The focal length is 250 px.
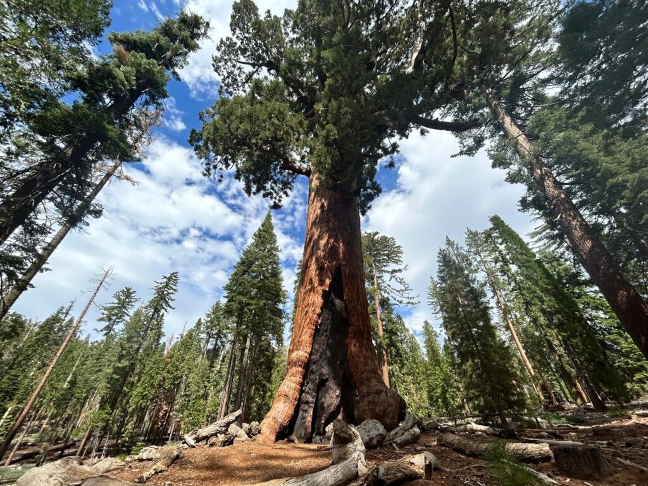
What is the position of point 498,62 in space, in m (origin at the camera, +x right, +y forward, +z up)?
(6.19, 8.72, 6.39)

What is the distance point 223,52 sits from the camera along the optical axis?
10609 millimetres

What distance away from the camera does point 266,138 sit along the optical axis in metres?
7.71

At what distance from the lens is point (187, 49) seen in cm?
1678

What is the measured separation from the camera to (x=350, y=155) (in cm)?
689

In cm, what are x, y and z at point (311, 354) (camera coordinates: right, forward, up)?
(-32, 632, -285)

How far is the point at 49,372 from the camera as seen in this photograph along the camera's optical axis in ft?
62.6

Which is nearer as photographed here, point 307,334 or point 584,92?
point 307,334

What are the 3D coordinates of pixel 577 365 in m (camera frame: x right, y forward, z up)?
(20.04, 19.50, -9.68)

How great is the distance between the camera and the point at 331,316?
22.2ft

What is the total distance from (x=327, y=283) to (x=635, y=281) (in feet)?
79.6

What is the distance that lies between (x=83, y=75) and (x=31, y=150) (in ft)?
12.7

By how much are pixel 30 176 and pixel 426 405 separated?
4324cm

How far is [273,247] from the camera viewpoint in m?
23.6

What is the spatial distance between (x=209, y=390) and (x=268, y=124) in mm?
34864

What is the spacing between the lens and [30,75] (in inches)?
298

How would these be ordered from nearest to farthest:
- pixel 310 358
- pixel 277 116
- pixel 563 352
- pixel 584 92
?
pixel 310 358 < pixel 277 116 < pixel 584 92 < pixel 563 352

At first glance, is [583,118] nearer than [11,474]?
Yes

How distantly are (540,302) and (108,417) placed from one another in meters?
38.0

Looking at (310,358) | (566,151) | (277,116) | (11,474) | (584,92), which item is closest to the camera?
(310,358)

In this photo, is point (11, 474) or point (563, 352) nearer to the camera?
point (11, 474)

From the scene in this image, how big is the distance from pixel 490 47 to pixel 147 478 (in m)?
11.9

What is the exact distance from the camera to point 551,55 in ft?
32.9
